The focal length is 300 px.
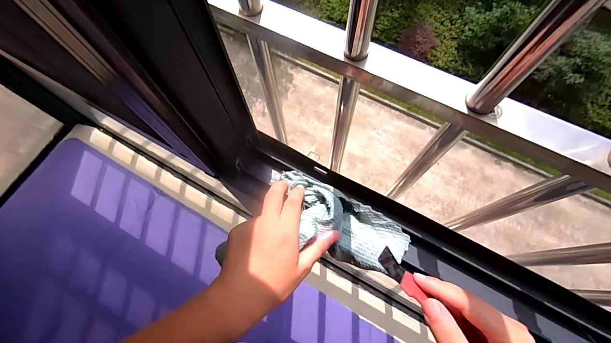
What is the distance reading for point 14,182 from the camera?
1065 millimetres

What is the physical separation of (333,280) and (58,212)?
979mm

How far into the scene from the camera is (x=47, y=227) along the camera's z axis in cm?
103.3

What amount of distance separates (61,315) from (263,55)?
105.5cm

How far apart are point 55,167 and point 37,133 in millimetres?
138

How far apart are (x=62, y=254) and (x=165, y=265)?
36.5 centimetres

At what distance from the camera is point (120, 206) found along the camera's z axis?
1.025 meters

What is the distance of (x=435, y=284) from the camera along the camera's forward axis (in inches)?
9.48

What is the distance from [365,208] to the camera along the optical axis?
0.338 meters

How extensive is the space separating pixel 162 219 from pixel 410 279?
0.943 m

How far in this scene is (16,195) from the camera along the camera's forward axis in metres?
1.041

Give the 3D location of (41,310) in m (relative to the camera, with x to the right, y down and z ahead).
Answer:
(-0.827, 0.437, 0.932)

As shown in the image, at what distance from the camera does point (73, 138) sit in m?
1.120

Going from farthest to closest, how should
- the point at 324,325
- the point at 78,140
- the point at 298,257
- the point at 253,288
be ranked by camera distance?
the point at 78,140, the point at 324,325, the point at 298,257, the point at 253,288

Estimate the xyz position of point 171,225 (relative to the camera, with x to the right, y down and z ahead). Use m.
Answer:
(-0.449, 0.180, 0.994)

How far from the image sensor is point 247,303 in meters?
0.261

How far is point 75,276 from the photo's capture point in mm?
945

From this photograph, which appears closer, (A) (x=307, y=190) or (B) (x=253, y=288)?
(B) (x=253, y=288)

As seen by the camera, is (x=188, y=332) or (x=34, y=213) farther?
(x=34, y=213)

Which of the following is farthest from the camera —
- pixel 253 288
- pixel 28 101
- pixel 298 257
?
pixel 28 101

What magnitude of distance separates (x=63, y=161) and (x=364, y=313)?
3.847 feet

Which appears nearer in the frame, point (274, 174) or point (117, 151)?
point (274, 174)

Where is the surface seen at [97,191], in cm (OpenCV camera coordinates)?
(-73.2, 6.9, 104.6)
